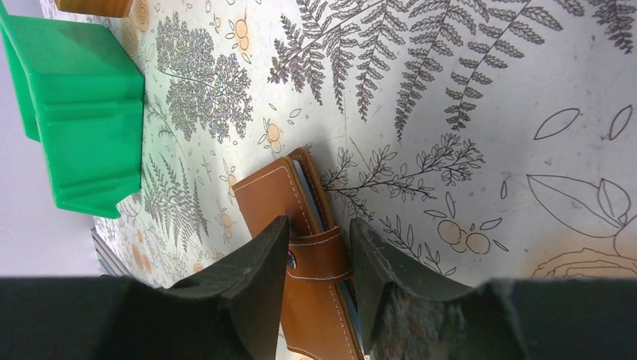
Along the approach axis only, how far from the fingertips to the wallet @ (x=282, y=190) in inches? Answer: 0.5
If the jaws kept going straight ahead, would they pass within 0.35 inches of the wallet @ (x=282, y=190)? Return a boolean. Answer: False
